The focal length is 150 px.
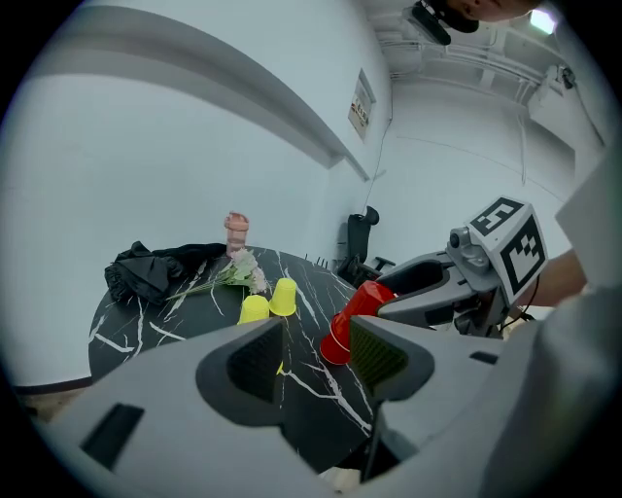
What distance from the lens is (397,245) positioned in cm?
152.8

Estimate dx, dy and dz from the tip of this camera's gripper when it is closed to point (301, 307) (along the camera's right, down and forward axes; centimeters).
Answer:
(-4.1, 12.1, 28.0)

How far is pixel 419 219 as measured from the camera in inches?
54.11

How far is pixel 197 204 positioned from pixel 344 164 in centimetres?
107.1

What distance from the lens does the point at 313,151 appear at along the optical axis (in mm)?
915

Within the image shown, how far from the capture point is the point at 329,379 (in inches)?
8.17

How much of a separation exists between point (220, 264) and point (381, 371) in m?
0.559

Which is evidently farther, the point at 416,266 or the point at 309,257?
the point at 309,257

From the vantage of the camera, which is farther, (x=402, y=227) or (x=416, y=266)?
(x=402, y=227)

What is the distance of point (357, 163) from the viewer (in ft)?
3.920

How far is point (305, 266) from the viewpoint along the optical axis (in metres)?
0.672

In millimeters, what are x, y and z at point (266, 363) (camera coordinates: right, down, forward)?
(-33, 83, 84)

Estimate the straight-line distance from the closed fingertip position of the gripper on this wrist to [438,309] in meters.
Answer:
0.109

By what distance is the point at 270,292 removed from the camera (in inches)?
16.58

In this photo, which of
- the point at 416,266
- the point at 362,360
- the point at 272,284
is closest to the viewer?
the point at 362,360

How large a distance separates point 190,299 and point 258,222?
0.567 metres

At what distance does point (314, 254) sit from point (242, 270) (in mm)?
972

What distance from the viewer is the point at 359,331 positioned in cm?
9.3

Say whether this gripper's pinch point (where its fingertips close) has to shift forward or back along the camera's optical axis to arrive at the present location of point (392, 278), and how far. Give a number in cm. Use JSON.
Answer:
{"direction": "forward", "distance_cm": 7.6}

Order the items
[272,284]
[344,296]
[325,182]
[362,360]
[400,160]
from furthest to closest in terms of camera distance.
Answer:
[400,160] → [325,182] → [344,296] → [272,284] → [362,360]

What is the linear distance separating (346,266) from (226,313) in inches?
48.22

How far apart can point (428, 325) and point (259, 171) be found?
823 millimetres

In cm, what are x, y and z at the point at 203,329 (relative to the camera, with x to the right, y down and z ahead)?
(-22.0, 16.8, 22.9)

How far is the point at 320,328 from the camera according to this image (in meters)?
0.332

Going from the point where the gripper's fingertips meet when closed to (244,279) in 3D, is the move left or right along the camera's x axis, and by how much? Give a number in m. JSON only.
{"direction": "left", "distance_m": 0.195}

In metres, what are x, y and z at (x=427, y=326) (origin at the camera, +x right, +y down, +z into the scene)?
(0.112, 0.080, 0.112)

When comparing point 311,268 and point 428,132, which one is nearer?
point 311,268
